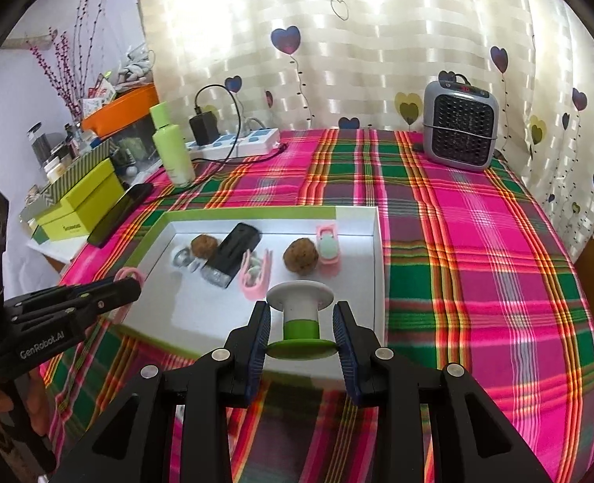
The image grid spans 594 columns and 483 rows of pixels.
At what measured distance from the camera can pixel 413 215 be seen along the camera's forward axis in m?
0.241

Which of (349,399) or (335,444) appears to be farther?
(349,399)

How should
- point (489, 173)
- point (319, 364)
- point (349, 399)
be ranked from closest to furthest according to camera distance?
1. point (349, 399)
2. point (319, 364)
3. point (489, 173)

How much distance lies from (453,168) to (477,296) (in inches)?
9.21

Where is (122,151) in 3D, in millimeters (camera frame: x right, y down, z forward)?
(-461, -240, 484)

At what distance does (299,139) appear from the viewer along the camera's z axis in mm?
445

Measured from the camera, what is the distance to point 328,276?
201 millimetres

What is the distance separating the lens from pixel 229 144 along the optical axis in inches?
16.76

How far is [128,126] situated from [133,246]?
0.374 m

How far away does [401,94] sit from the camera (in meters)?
0.406

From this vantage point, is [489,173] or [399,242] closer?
[399,242]

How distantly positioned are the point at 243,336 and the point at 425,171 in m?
0.329

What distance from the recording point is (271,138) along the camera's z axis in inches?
16.44

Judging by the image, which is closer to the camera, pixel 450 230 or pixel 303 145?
pixel 450 230

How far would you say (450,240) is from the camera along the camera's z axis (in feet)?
0.678

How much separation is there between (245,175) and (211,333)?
10.19 inches

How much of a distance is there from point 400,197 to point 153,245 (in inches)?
11.61

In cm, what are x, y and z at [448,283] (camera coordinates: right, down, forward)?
(12.9, 3.5, 17.4)

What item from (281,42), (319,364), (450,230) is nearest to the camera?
(319,364)

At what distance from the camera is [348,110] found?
0.449 meters

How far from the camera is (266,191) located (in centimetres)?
31.7

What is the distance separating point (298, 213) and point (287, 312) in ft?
0.427

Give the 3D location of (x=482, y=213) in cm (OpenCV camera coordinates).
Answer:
(22.4, -3.6, 22.7)
